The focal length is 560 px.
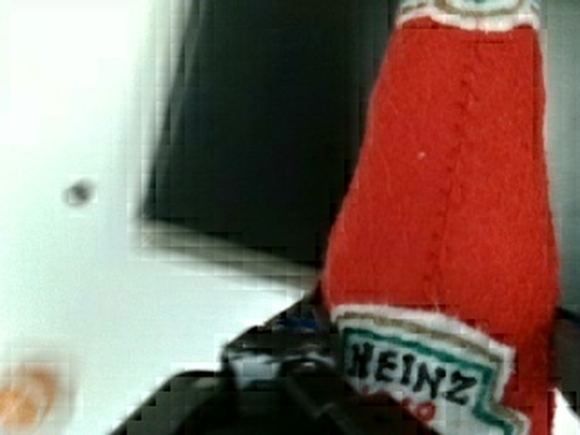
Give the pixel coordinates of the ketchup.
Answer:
(444, 198)

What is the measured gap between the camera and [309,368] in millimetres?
108

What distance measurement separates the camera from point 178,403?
98 millimetres

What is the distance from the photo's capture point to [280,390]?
0.345 feet

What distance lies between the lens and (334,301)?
0.454ft

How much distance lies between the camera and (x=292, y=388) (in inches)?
4.04

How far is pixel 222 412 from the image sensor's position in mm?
99

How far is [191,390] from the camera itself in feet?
0.333
